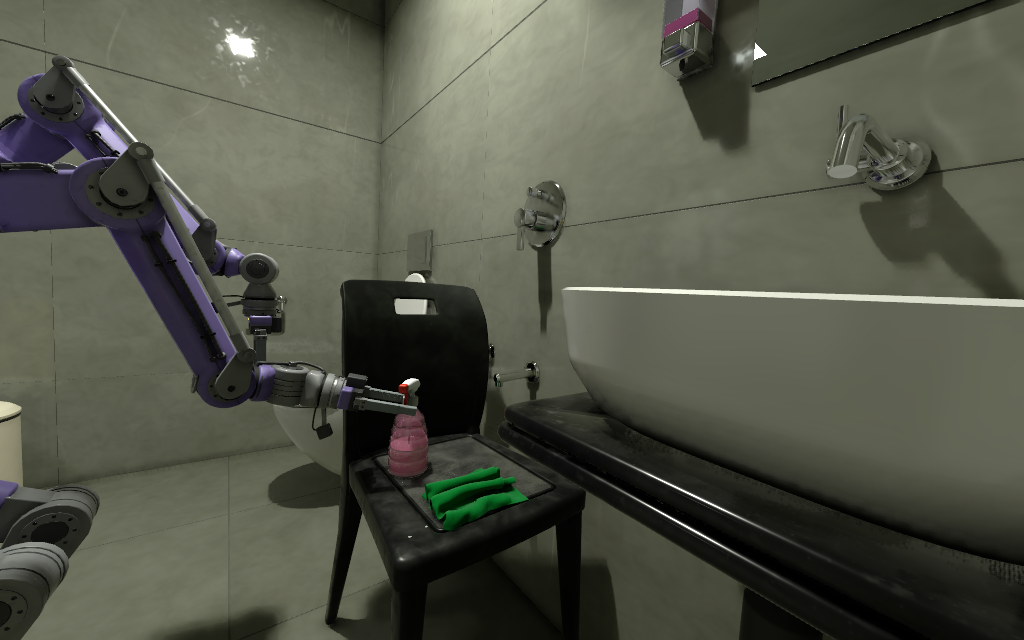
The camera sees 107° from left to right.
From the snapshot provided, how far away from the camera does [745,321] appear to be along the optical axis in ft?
0.770

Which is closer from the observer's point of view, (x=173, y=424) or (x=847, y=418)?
(x=847, y=418)

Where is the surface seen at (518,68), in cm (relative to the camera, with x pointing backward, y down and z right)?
(-110.3, -72.3, 1.9)

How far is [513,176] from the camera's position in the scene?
1.122 metres

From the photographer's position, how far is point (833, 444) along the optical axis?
209 millimetres

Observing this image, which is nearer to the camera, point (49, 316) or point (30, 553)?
point (30, 553)

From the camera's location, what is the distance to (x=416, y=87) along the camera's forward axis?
1.701m

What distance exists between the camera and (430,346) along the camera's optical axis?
1.027 metres

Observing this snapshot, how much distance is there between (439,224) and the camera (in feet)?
4.968

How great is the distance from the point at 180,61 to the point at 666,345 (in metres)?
2.263

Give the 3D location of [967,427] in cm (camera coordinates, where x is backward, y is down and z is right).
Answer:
(-17.0, 4.8, 20.2)

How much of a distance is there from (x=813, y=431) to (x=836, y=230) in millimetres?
456

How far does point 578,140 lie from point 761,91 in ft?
1.300

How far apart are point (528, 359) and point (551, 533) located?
1.478 ft

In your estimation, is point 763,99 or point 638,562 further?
point 638,562

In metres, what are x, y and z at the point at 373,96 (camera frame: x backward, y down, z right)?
(-2.048, -1.193, -0.739)

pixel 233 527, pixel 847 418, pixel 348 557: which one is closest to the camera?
pixel 847 418

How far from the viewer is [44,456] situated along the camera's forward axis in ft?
4.812

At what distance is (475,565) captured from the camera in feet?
3.878

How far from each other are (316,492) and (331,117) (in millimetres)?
1767

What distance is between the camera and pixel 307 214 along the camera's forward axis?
1915 mm

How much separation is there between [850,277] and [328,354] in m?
2.096

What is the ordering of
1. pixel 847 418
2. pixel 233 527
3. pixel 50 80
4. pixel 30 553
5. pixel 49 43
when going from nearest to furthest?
1. pixel 847 418
2. pixel 30 553
3. pixel 50 80
4. pixel 233 527
5. pixel 49 43
